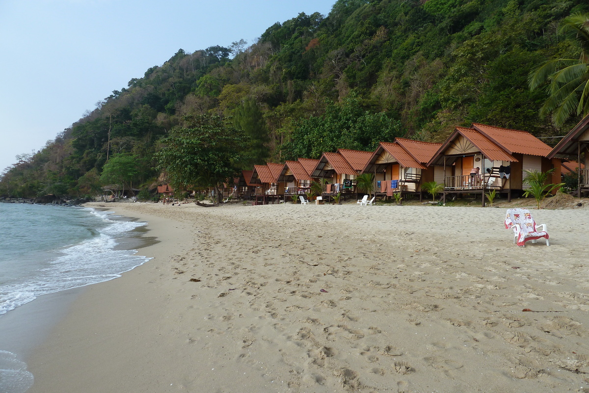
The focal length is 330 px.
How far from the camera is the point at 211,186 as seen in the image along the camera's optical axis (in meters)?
31.6

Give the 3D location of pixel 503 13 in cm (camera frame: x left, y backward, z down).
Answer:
(-2232, -3541, -1960)

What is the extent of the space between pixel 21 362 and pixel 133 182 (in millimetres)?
69313

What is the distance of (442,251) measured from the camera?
646cm

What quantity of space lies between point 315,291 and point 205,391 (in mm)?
2196

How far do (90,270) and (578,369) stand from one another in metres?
7.82

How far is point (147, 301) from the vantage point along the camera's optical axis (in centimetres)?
470

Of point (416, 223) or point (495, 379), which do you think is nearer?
point (495, 379)

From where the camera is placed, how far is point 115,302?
15.8 ft

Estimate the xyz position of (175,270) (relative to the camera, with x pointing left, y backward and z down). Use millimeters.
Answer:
(2268, -6312, 1417)

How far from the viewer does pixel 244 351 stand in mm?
2949

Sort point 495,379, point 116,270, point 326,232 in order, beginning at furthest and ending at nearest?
point 326,232 → point 116,270 → point 495,379

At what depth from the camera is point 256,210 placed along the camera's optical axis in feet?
67.3

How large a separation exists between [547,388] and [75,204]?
73368 mm

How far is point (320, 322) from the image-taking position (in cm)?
342

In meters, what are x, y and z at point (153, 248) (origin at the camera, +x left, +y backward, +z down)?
(3.97, -9.34, 1.47)

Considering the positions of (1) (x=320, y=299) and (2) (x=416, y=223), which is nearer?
(1) (x=320, y=299)

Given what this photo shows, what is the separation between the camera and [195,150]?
92.8ft

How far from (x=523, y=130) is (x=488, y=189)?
8681mm

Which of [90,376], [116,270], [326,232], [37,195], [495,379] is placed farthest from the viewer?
[37,195]

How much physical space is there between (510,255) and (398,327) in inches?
151

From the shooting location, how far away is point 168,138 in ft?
95.4

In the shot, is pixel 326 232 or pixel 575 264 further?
pixel 326 232
